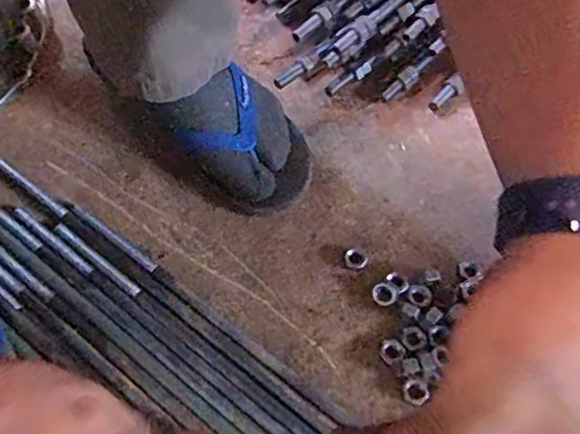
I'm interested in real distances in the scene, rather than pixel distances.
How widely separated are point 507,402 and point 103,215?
15.78 inches

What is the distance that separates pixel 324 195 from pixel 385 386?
0.569 feet

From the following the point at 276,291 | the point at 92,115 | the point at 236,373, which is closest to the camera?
the point at 236,373

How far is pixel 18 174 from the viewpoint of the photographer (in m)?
0.503

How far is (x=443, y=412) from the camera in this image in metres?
0.181

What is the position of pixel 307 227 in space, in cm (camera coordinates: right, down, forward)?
(1.5, 0.9, 50.1)

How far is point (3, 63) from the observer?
0.538 meters

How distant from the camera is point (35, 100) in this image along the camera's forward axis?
1.835ft

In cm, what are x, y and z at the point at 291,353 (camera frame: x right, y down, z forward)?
(0.0, 10.9, 45.3)

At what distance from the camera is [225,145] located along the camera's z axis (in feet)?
1.618

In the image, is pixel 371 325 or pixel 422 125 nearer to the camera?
pixel 371 325

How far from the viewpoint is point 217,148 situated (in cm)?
49.7

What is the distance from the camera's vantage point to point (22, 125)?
535 mm

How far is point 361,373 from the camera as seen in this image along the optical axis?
17.58 inches

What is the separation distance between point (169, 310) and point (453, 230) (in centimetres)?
25.5

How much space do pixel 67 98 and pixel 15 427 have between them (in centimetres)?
44.2

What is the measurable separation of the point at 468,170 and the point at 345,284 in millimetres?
170

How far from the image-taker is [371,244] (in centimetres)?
49.8

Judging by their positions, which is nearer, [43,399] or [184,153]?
[43,399]

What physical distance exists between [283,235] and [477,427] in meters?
0.331

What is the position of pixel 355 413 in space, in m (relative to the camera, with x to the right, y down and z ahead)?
(0.048, 0.149, 0.432)

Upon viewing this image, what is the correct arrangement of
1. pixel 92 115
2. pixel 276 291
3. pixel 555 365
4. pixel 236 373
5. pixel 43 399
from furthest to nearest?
pixel 92 115, pixel 276 291, pixel 236 373, pixel 43 399, pixel 555 365

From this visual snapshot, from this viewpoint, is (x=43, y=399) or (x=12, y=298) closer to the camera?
(x=43, y=399)
